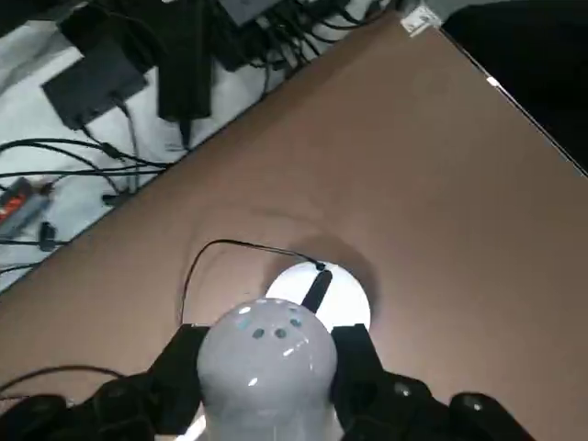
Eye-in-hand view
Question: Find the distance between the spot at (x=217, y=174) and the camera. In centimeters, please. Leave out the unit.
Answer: 57.0

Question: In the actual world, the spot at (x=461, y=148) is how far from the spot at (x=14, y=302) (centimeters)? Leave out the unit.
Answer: 74.1

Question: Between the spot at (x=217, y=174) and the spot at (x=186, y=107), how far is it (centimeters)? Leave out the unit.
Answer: 11.6

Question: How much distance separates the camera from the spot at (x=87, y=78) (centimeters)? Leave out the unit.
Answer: 57.2

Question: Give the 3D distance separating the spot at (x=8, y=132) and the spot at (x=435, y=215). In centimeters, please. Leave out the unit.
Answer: 71.8

